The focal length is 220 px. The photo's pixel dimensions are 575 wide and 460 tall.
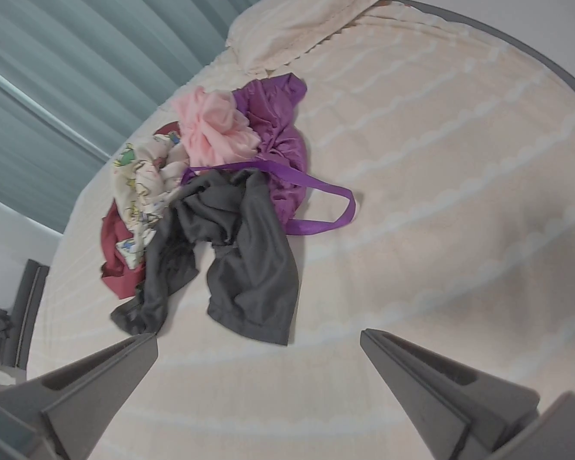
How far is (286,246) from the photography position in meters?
0.222

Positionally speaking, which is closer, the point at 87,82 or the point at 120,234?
the point at 120,234

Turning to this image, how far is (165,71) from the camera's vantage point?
1079 mm

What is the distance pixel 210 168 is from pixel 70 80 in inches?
65.39

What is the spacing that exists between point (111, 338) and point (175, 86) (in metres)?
1.485

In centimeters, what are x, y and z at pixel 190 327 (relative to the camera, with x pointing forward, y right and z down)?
(26.0, -12.4, 13.0)

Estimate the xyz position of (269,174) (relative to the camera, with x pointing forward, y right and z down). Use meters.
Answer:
(0.283, -0.022, -0.071)

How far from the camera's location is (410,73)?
0.902ft

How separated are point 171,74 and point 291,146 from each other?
138.7cm

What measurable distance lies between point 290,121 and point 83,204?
4.571 feet

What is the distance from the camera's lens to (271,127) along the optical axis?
32.9cm

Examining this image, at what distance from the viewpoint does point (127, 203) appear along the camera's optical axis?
0.989ft

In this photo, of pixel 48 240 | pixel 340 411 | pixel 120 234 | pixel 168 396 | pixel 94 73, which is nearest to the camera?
pixel 340 411

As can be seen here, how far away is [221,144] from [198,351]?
267 mm

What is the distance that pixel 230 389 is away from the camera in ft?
0.658

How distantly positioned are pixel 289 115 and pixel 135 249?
0.330m

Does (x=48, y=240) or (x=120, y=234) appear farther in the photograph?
(x=48, y=240)

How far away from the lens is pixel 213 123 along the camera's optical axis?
0.915 ft

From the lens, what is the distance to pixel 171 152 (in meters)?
0.319

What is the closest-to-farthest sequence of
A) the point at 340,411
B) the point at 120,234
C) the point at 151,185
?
the point at 340,411, the point at 151,185, the point at 120,234

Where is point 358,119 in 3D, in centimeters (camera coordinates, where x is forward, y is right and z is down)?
(28.4, 10.1, -14.8)

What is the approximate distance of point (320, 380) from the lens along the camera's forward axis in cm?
17.2

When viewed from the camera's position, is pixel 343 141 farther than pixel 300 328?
Yes
